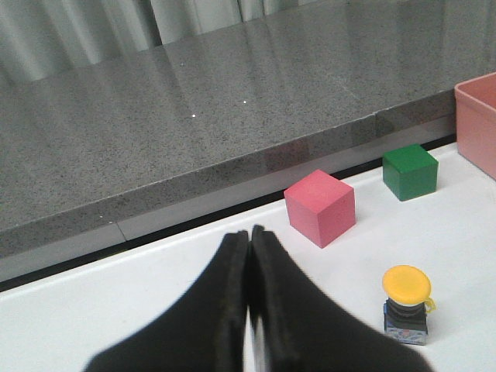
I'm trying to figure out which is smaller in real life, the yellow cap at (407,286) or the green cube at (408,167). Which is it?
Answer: The yellow cap.
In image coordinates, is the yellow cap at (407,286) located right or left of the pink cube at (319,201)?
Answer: Right.
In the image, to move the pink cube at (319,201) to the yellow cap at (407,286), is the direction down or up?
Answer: Down.
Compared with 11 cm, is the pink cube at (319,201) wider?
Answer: Nope.
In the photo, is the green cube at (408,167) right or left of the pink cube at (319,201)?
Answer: Right.
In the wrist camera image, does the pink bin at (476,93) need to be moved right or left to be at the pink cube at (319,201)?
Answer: Left.
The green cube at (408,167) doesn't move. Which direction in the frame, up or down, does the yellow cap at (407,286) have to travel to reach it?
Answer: Up.
